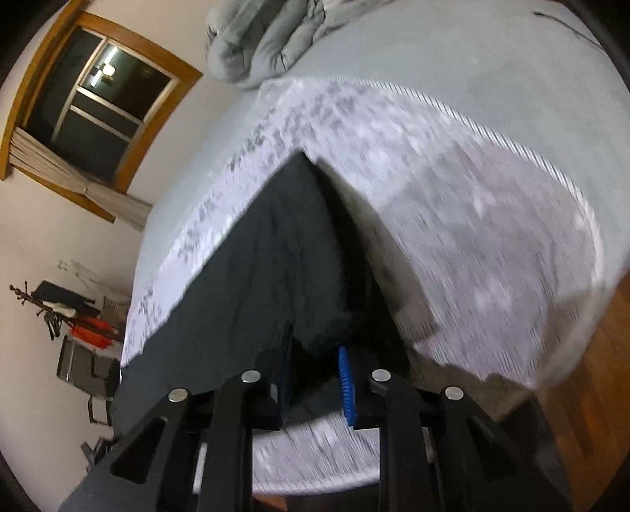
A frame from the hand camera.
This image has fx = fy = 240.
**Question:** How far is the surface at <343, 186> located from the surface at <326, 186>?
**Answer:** About 1.7 centimeters.

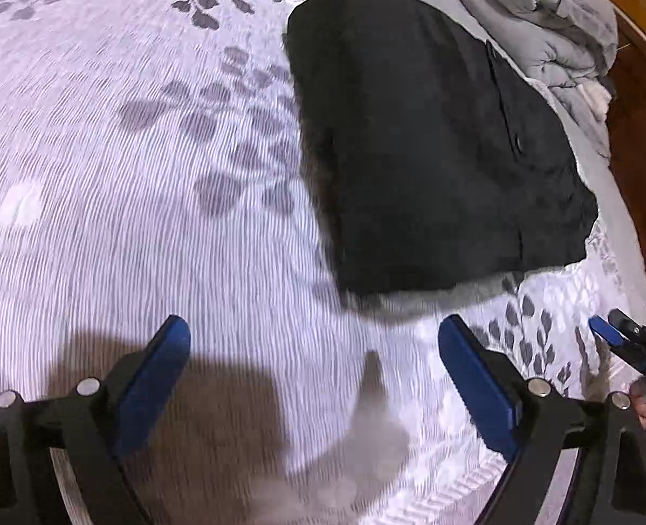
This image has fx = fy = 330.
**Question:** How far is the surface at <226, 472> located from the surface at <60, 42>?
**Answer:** About 29.3 centimeters.

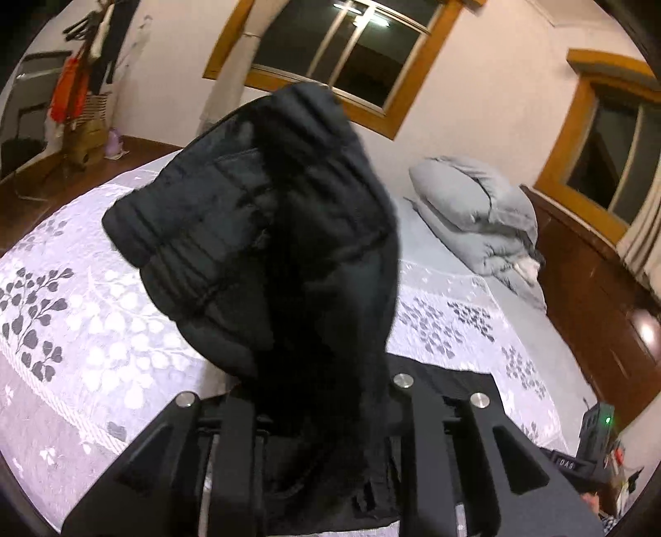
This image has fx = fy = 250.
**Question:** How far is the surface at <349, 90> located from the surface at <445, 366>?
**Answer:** About 207.9 centimeters.

